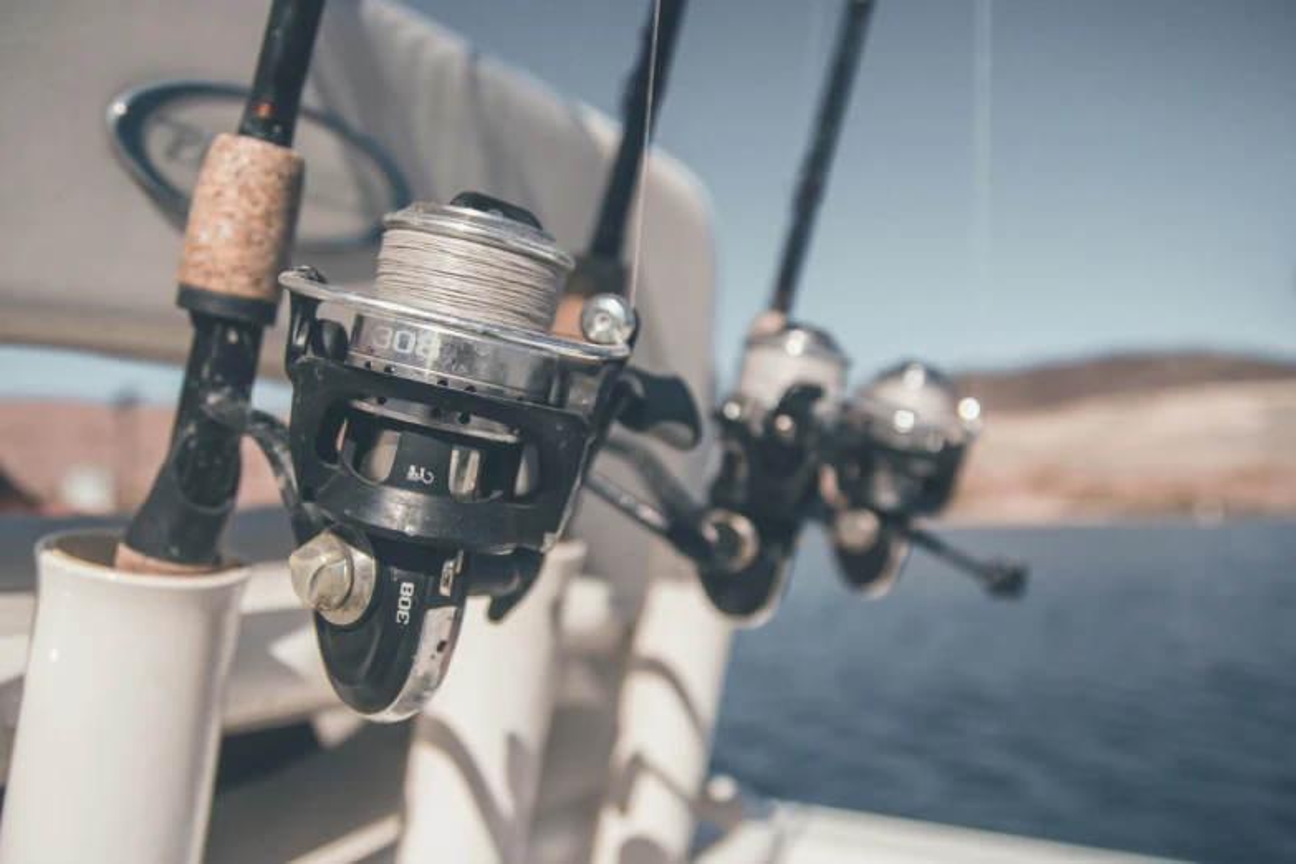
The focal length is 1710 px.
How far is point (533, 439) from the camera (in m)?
0.396
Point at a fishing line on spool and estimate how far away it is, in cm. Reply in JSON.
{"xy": [467, 280], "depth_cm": 38.8}
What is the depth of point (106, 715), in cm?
42.5
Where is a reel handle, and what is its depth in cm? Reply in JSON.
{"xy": [975, 568], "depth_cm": 66.6}
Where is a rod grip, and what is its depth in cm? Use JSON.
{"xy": [242, 219], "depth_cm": 46.6}
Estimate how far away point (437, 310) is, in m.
0.379
